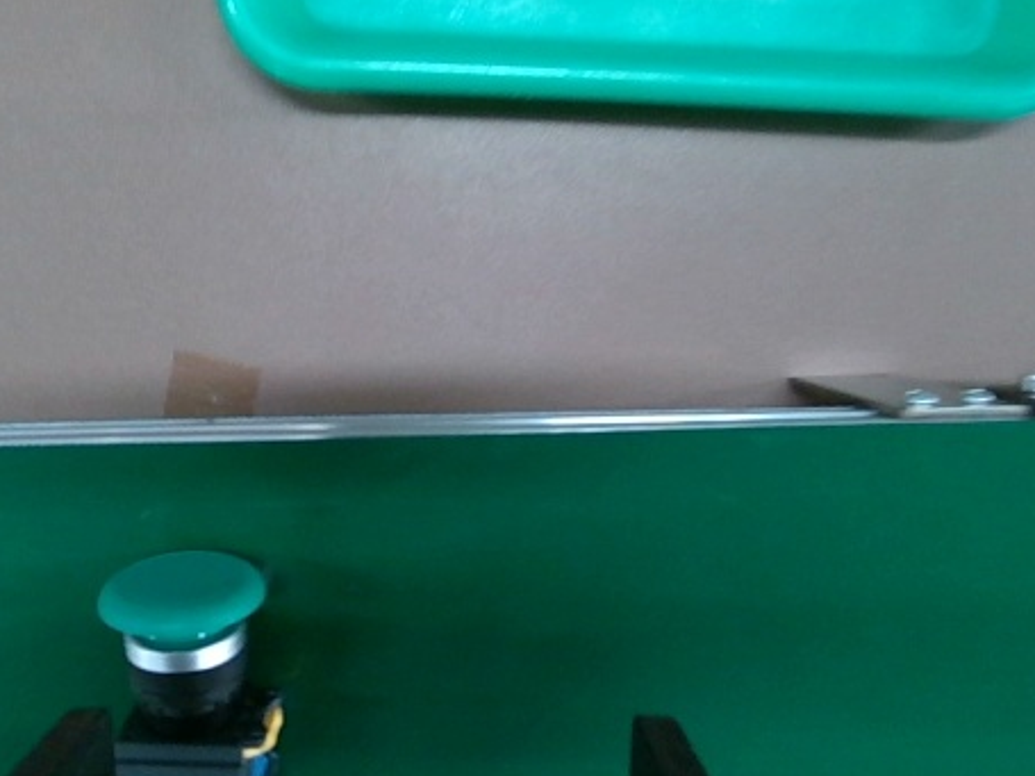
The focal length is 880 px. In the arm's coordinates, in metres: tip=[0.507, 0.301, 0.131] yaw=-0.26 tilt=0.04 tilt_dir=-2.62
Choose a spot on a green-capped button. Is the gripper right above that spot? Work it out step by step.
Green-capped button: at (183, 711)
Where the gripper would land: (401, 611)
Gap right in the picture ≈ -0.052 m
Gap up in the picture ≈ -0.016 m
Picture right, in the arm's axes = (cos(yaw), sin(yaw)) = (cos(-0.26), sin(-0.26)) = (0.966, -0.257)
Picture up, in the arm's axes = (-sin(yaw), cos(yaw)) = (0.257, 0.966)
Move = gap right × picture right + gap up × picture up = -0.052 × (0.966, -0.257) + (-0.016) × (0.257, 0.966) = (-0.054, -0.002) m
Target = tip + move = (0.507, 0.301) + (-0.054, -0.002) = (0.453, 0.299) m
Distance to move = √((-0.054)² + (-0.002)²) = 0.054 m
Lined up (within 0.02 m)? 0.054 ≥ 0.02, so no
